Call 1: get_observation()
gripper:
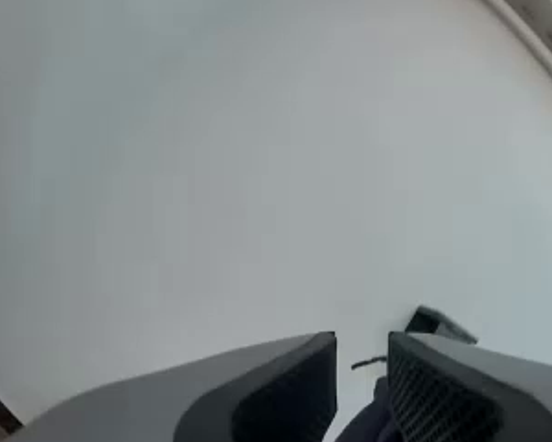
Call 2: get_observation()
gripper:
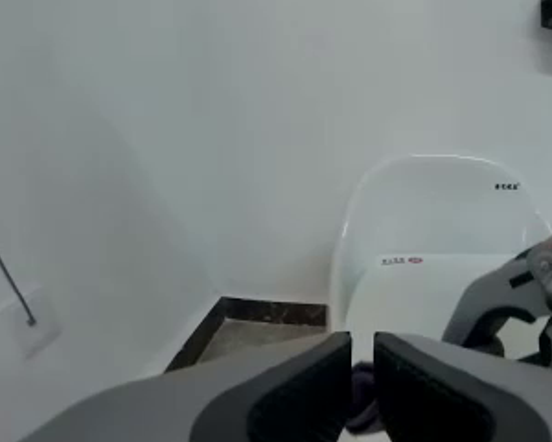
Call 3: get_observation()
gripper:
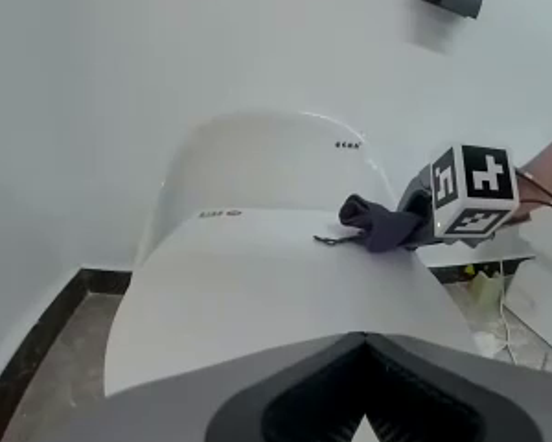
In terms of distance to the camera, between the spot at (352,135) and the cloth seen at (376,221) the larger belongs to the spot at (352,135).
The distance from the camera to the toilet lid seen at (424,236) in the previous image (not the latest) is 0.44 meters.
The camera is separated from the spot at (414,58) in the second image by 0.58 meters.
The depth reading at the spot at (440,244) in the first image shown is 0.67 meters.
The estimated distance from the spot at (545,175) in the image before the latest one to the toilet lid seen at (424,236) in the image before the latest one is 0.57 meters.
